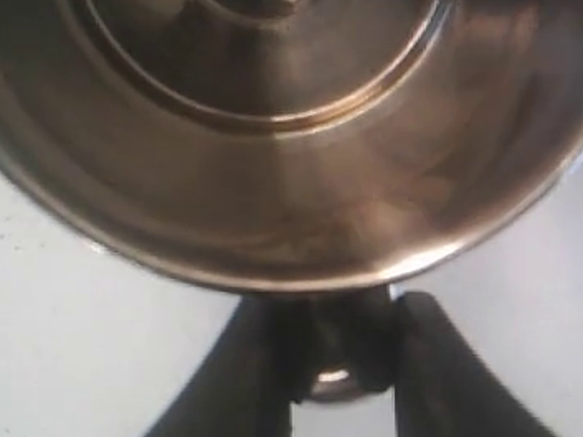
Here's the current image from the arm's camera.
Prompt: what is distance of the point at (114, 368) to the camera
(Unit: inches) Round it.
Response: approx. 8 in

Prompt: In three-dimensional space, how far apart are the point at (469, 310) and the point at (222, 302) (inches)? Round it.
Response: approx. 3 in

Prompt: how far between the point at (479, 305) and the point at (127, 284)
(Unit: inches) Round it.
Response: approx. 4 in

